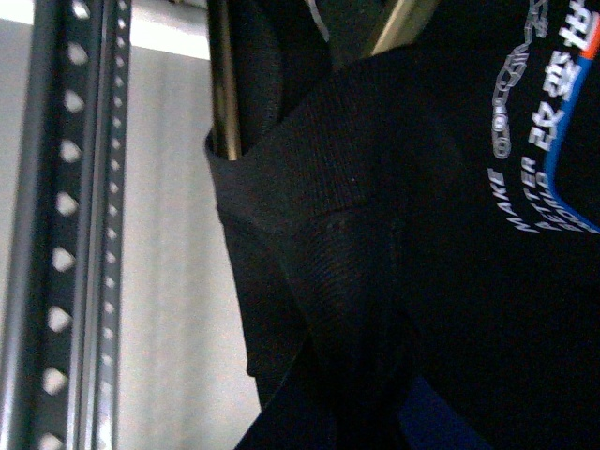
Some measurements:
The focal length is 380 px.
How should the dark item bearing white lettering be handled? Grip it gently, without snagging or stretching
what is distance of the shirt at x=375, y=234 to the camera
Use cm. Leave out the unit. 6.4
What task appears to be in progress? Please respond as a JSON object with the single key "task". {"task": "handling a black printed garment"}
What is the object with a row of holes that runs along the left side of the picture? A dark perforated metal rail
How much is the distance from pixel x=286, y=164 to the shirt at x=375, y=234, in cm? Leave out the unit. 2.2
